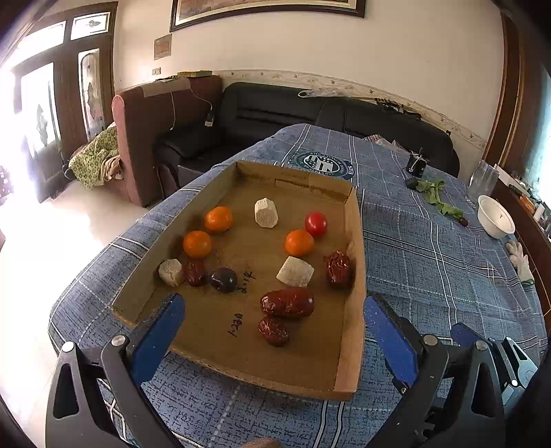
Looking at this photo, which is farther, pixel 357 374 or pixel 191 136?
pixel 191 136

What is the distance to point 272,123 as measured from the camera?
1.36 m

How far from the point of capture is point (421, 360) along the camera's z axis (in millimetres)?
53

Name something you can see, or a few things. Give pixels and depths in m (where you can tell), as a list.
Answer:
- white bowl [496, 216]
- sofa [276, 114]: 1.333 m
- shallow cardboard tray [355, 241]: 0.243 m
- red tomato [316, 224]: 0.259 m
- dark plum [224, 280]: 0.190 m

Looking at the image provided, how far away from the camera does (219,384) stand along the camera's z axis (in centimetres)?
12.8

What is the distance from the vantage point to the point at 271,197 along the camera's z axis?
328 mm

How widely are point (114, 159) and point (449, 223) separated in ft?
6.25

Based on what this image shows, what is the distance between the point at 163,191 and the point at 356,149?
1365 millimetres

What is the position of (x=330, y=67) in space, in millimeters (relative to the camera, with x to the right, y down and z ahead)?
(412, -1228, 1184)

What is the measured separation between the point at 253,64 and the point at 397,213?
176.1cm

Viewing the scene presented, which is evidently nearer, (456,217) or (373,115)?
(456,217)

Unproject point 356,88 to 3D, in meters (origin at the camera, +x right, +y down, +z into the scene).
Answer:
(0.597, -1.049, 1.208)

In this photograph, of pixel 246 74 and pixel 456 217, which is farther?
pixel 246 74

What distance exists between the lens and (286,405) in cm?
12.0

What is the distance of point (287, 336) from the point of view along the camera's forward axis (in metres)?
0.16

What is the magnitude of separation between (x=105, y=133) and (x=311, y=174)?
6.507 feet

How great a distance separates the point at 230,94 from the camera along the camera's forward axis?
1390 millimetres

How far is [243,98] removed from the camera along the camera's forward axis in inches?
53.75
